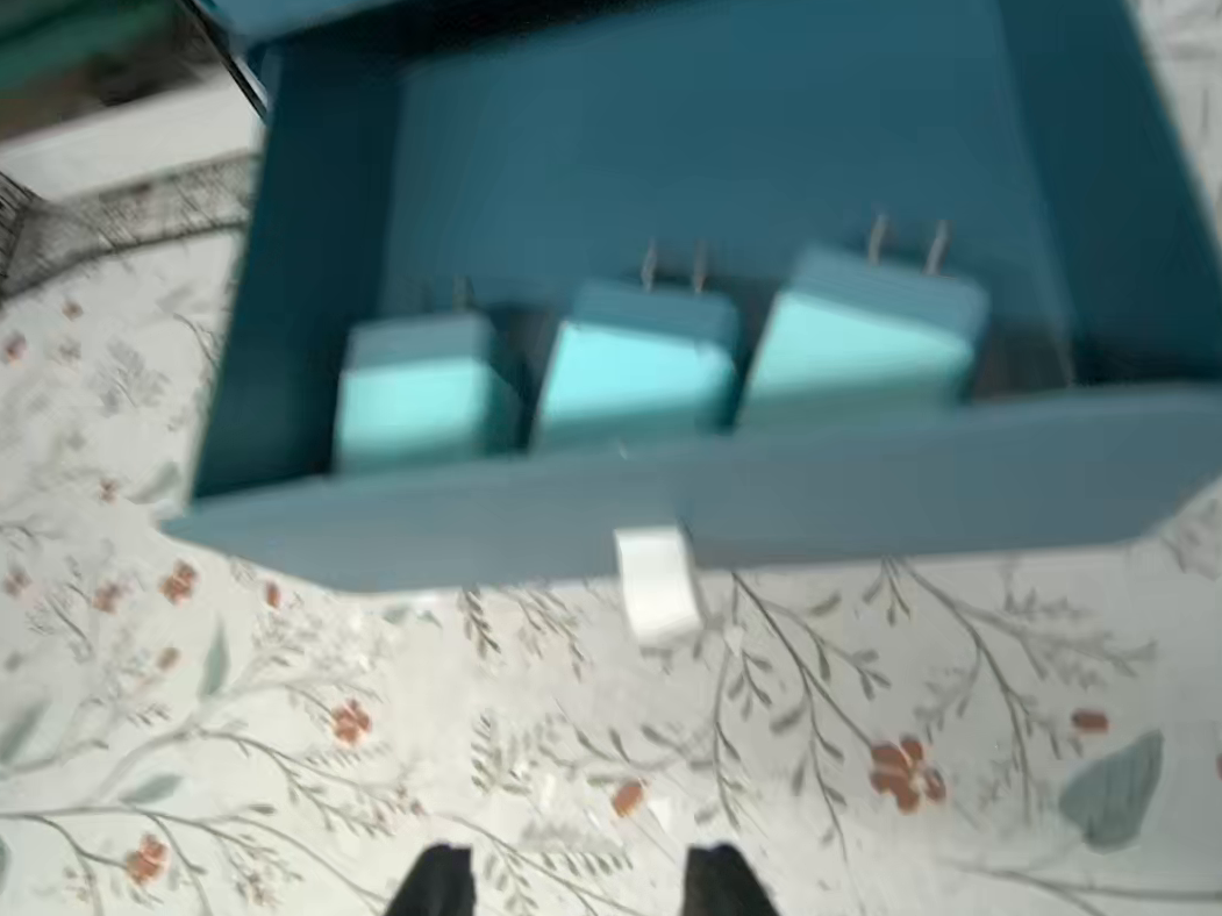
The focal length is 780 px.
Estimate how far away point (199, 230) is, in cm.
40.9
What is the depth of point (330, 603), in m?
0.30
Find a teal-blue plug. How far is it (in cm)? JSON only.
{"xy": [871, 338], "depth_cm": 15.9}
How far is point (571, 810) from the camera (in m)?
0.24
